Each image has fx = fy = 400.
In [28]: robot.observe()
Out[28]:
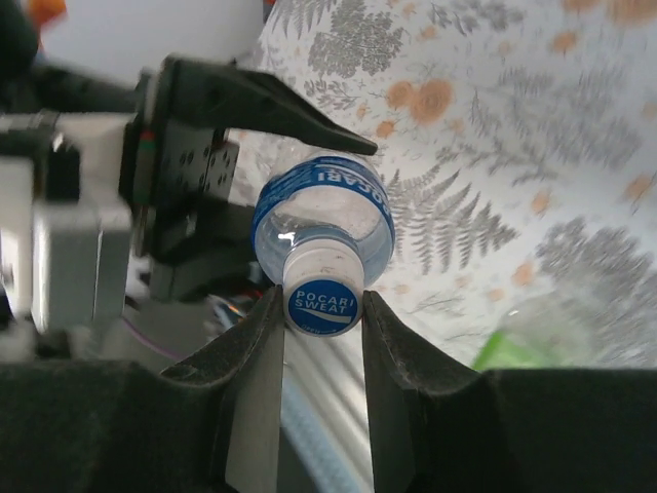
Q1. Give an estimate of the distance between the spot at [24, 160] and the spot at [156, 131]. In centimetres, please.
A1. Close to 5.7 centimeters.

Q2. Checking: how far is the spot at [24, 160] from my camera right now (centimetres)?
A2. Depth: 10.4 centimeters.

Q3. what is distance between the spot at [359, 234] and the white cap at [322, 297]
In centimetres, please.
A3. I'd say 4.3 centimeters.

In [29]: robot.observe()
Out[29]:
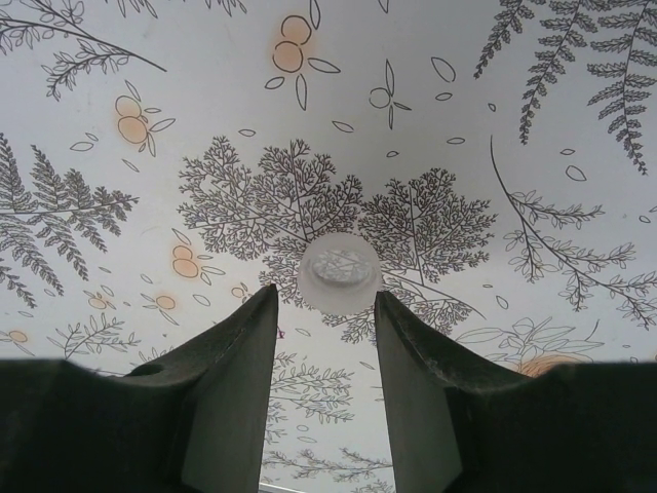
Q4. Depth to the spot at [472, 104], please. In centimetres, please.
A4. 12.9 centimeters from the camera.

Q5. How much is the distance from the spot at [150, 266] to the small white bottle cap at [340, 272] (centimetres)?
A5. ~8.2 centimeters

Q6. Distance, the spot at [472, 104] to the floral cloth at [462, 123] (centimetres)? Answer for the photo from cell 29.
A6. I'd say 0.7 centimeters.

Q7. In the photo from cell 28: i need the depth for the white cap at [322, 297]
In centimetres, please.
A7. I'd say 13.4 centimeters.

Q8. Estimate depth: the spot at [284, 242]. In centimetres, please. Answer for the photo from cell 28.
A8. The camera is 17.0 centimeters from the spot at [284, 242].

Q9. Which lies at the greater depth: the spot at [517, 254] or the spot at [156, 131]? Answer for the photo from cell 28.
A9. That would be the spot at [517, 254].

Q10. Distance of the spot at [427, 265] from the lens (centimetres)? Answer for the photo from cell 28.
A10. Somewhere near 37.6 centimeters.

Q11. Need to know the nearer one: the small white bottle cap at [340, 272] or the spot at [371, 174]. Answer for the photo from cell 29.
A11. The spot at [371, 174] is in front.

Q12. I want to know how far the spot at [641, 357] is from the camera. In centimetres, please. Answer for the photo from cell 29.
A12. 18.0 centimeters, roughly.

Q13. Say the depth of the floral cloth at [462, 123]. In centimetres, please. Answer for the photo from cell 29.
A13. Approximately 13.2 centimeters.

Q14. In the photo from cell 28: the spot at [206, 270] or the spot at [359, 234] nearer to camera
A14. The spot at [359, 234] is the nearer one.

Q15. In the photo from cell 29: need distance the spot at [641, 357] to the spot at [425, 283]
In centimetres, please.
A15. Roughly 10.7 centimeters in a straight line.

